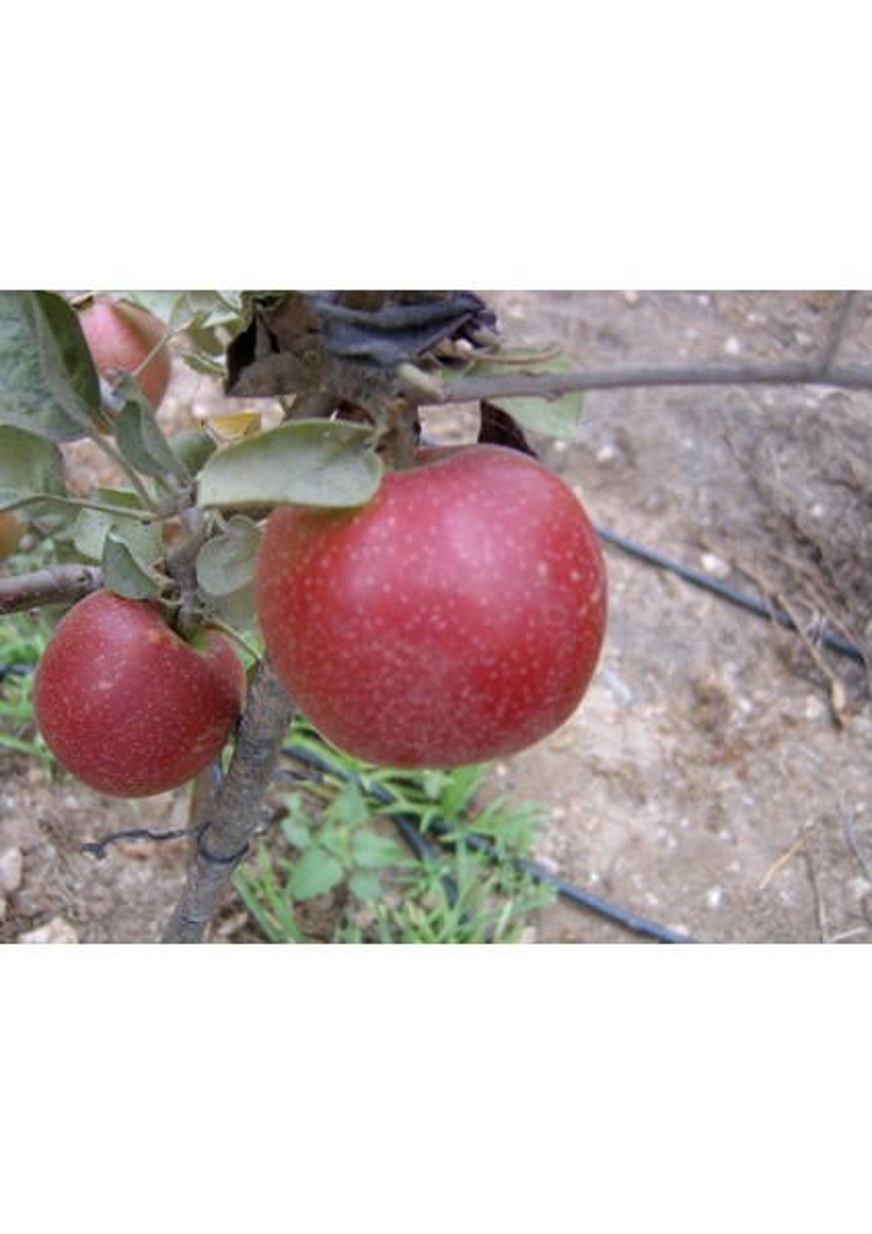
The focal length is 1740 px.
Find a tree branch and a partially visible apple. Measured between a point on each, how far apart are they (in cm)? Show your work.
Tree branch: at (235, 807), depth: about 56.5 cm
Partially visible apple: at (134, 696), depth: about 53.7 cm
Gap in the image plane: about 4.7 cm
Depth gap = 56.5 - 53.7 = 2.8 cm
Straight-line distance = sqrt(gap in the image plane^2 + depth gap^2) = sqrt(4.7^2 + 2.8^2) = 5.5 cm
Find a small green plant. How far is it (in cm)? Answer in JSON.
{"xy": [385, 866], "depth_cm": 88.3}
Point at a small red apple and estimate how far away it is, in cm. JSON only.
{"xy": [439, 611], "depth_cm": 43.9}
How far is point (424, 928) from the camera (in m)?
0.848
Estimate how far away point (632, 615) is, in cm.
106.1
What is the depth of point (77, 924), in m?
0.794
